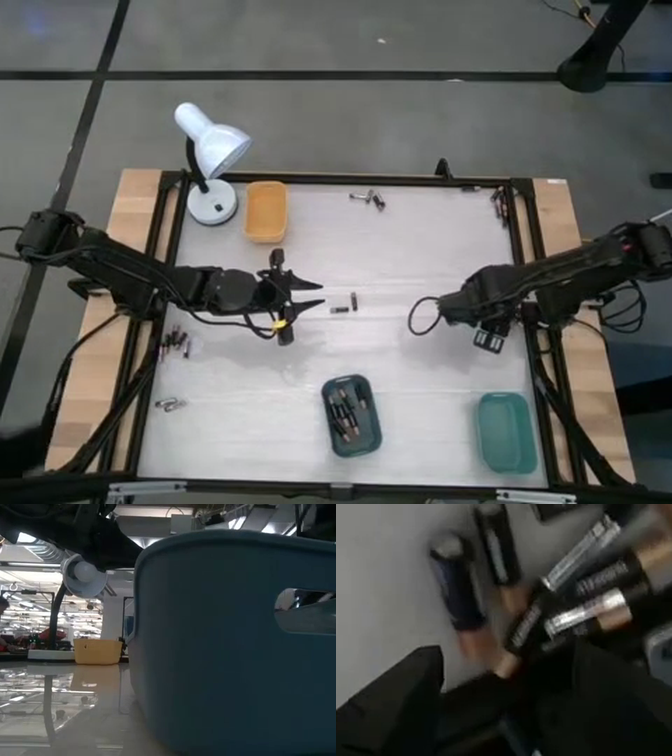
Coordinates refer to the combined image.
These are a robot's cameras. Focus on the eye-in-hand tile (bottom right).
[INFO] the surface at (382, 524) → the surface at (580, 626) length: 85mm.
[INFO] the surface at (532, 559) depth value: 160mm.
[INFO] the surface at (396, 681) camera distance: 82mm.
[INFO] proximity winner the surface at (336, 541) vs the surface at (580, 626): The surface at (336, 541).
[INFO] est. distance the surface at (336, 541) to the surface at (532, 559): 68mm.
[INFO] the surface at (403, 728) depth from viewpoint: 69mm.
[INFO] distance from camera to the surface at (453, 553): 134mm.
